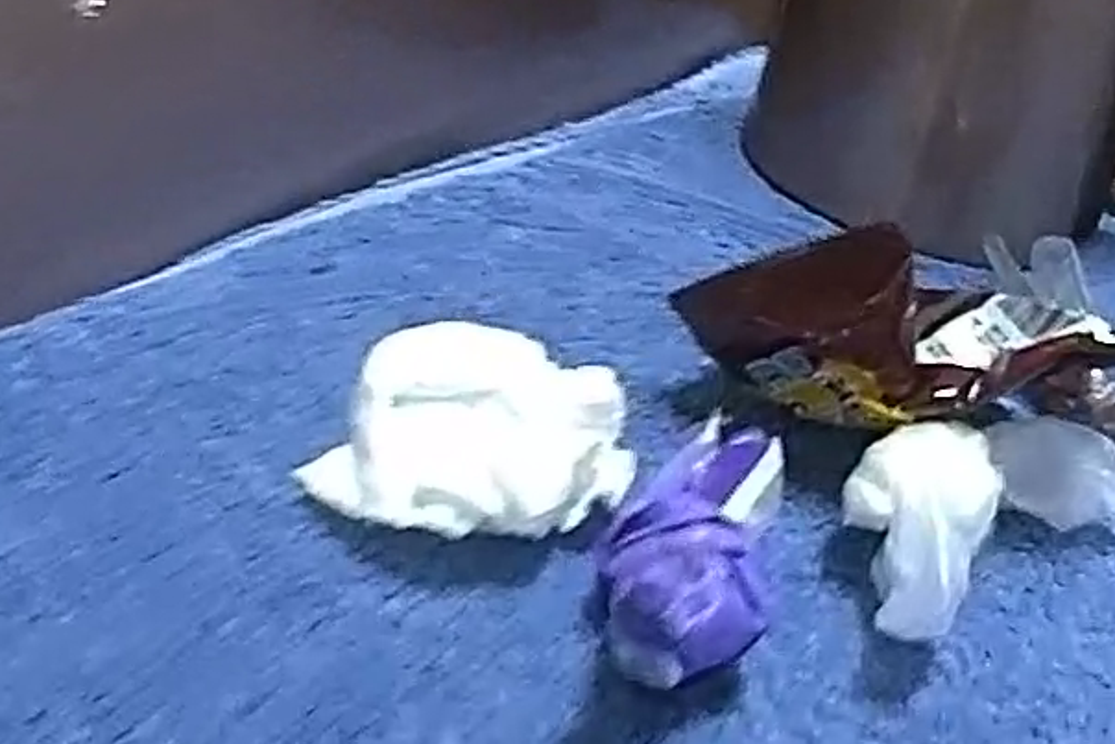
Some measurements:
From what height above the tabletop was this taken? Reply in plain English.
The lens's height over the tabletop is 6.7 inches.

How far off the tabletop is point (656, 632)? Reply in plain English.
Relative to the tabletop, the height of point (656, 632) is 0.9 inches.

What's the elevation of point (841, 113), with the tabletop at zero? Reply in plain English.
Relative to the tabletop, the height of point (841, 113) is 1.5 inches.

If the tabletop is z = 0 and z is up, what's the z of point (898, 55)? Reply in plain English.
Relative to the tabletop, the height of point (898, 55) is 2.7 inches.

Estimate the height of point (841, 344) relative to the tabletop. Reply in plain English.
Relative to the tabletop, the height of point (841, 344) is 1.5 inches.

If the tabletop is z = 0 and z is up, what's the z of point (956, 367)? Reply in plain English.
Relative to the tabletop, the height of point (956, 367) is 1.6 inches.

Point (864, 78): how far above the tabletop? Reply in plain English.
Measured up from the tabletop, point (864, 78) is at 2.1 inches.

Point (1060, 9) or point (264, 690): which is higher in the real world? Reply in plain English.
Of point (1060, 9) and point (264, 690), point (1060, 9) is higher.

